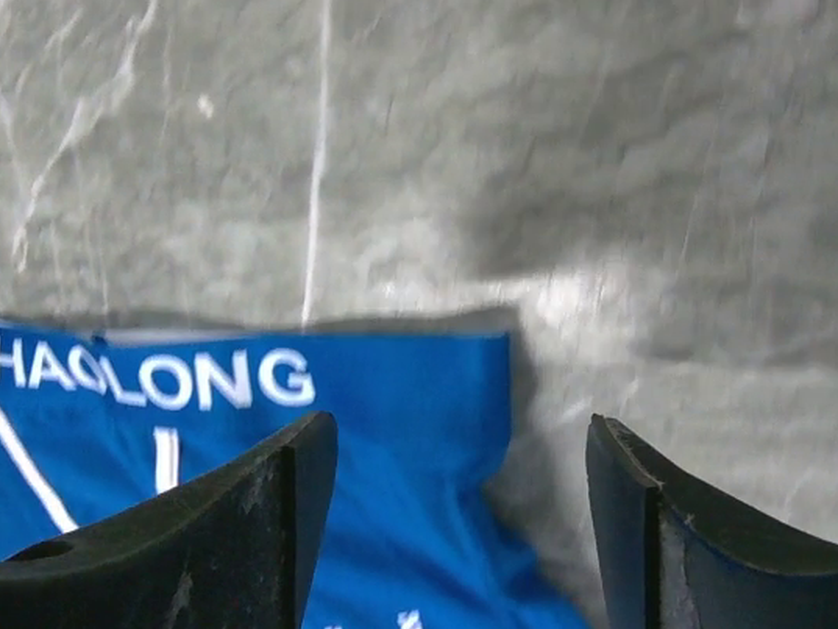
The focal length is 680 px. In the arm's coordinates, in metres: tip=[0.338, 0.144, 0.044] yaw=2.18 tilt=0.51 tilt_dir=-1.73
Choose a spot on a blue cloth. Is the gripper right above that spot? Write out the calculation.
Blue cloth: at (22, 426)
Going straight down, the gripper lands at: (510, 362)
Error right in the picture ≈ -0.195 m
Error up in the picture ≈ -0.065 m
Picture right, in the arm's axes = (cos(yaw), sin(yaw)) = (cos(2.18), sin(2.18)) = (-0.572, 0.820)
Picture up, in the arm's axes = (-sin(yaw), cos(yaw)) = (-0.820, -0.572)
Move = error right × picture right + error up × picture up = -0.195 × (-0.572, 0.820) + (-0.065) × (-0.820, -0.572) = (0.165, -0.123) m
Target = tip + move = (0.338, 0.144) + (0.165, -0.123) = (0.503, 0.021) m
Length of the move = √(0.165² + (-0.123)²) = 0.206 m
Lined up (within 0.02 m)? 0.206 ≥ 0.02, so no
